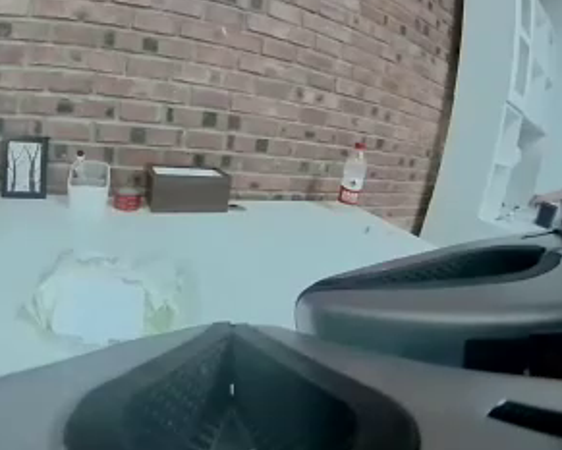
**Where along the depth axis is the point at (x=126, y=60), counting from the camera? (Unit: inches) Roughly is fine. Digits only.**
22

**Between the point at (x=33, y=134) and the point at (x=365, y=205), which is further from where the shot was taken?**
point at (x=365, y=205)

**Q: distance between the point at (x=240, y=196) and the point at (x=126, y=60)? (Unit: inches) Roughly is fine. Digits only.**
20

